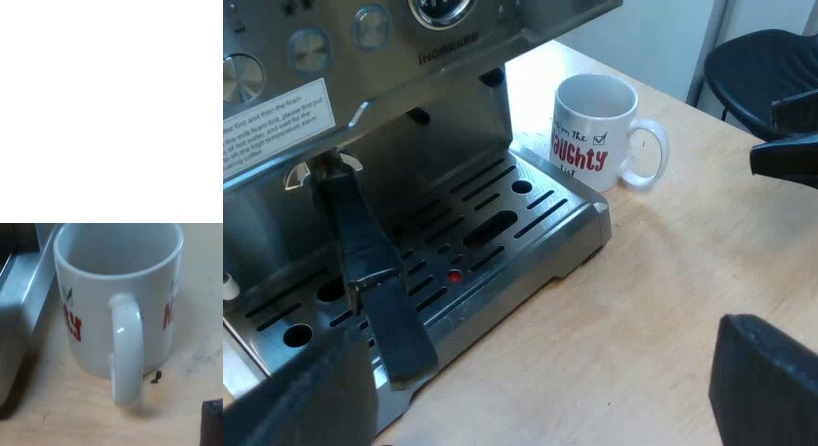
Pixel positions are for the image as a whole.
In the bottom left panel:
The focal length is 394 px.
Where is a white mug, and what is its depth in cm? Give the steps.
Location: (146, 311)
Opposite edges: (61, 298), (173, 309)
Apparent size = sqrt((173 - 61)^2 + (309 - 298)^2) = 113 px
Physical size: about 7.6 cm
Depth = focal length * physical size / apparent size = 394 * 7.6 / 113 = 26.5 cm
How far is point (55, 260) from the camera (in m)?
0.249
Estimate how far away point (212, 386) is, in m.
0.285
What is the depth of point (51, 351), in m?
0.323
